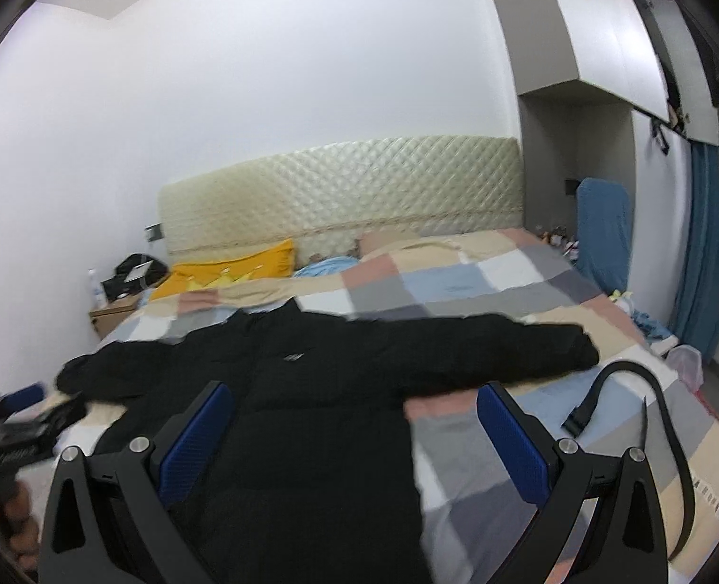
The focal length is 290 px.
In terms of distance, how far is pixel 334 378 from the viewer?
0.486 meters

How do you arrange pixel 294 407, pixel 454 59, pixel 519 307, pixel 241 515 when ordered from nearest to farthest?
pixel 241 515, pixel 294 407, pixel 519 307, pixel 454 59

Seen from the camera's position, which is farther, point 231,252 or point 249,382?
point 231,252

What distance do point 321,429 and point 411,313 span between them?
446 mm

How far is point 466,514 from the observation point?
0.263 m

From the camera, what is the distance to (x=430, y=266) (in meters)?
0.917

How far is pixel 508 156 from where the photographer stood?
3.452ft

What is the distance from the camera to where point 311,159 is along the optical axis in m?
1.088

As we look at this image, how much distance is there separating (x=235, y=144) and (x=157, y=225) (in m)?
0.618

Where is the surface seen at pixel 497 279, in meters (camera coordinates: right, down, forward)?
(0.428, -0.039, 0.830)

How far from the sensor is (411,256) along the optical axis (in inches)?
37.68

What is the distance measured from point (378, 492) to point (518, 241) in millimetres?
953

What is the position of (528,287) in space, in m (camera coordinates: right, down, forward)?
(0.513, -0.017, 0.777)

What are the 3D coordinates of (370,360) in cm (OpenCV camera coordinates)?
(2.1, 12.5, 52.4)

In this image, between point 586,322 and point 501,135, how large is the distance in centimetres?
97.5

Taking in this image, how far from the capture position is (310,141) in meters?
1.128

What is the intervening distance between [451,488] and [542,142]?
141.0 cm

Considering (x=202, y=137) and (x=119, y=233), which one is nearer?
(x=202, y=137)

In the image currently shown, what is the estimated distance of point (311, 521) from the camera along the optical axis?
9.34 inches

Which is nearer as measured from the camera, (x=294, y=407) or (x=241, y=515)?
(x=241, y=515)

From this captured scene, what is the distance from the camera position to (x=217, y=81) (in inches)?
38.73

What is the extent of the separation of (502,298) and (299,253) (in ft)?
2.701

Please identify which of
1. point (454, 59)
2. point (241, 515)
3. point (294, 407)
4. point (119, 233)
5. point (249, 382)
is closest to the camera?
point (241, 515)
